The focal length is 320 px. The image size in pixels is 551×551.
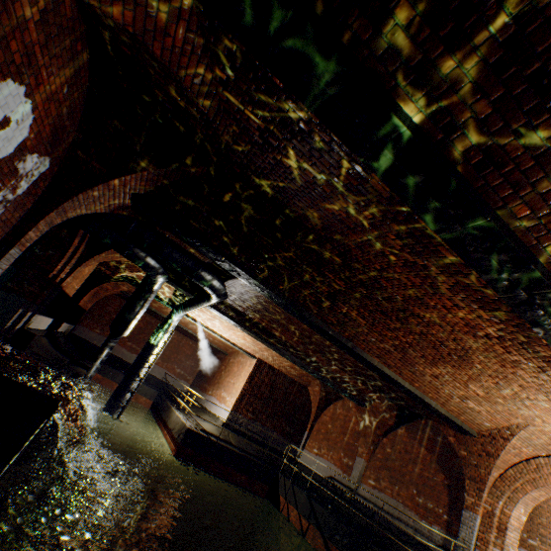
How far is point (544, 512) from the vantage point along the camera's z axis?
11.9 meters

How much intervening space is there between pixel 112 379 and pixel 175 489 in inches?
426

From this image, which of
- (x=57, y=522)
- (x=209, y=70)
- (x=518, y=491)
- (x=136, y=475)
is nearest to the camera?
(x=209, y=70)

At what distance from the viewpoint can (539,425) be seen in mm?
8033

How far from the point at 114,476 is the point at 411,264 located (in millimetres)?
19695

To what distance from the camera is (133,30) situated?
123 inches

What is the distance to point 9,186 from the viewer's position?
4701 millimetres

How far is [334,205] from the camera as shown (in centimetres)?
461

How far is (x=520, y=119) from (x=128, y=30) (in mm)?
3750

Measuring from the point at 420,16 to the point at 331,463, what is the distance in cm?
1727

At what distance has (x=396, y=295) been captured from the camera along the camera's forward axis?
6.00 metres

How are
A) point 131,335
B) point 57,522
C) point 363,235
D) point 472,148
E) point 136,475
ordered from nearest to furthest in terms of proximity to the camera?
point 472,148
point 363,235
point 57,522
point 136,475
point 131,335

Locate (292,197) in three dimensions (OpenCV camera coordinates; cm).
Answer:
(26, -121, 501)

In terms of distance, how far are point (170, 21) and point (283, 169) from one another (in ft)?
6.66

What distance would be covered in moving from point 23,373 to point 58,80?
23.8 ft

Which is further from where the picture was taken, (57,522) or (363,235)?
(57,522)

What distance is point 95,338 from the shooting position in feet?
74.6

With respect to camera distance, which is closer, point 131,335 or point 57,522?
point 57,522

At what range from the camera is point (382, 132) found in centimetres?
289

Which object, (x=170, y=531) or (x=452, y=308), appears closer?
(x=452, y=308)

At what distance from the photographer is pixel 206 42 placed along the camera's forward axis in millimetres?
3270

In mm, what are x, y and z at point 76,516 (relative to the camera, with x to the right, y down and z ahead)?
(-8156, 9920, 12476)

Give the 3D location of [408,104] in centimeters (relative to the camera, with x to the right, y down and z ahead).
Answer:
(112, -144, 275)
